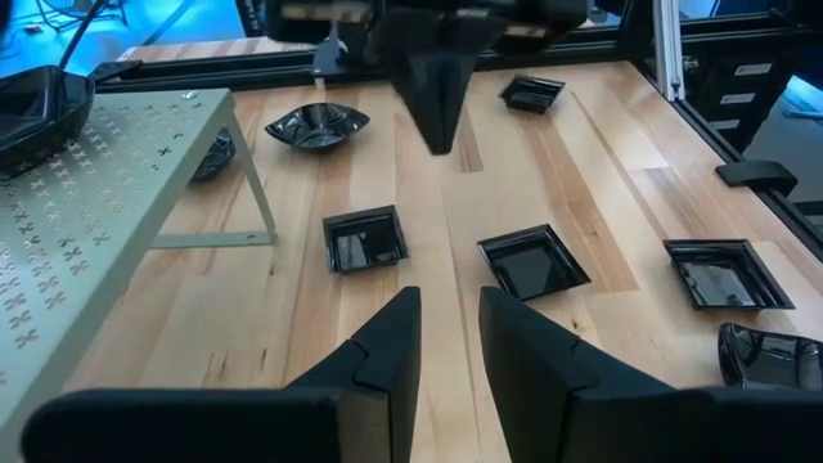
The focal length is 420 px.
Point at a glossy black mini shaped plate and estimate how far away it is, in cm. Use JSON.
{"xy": [535, 268], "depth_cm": 31.4}
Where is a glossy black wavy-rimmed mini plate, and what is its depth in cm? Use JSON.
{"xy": [318, 126], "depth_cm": 45.0}
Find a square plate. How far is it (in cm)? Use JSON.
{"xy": [364, 233], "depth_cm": 35.0}
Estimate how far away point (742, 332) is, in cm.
25.0
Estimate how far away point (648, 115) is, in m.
0.46
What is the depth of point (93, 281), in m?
0.16
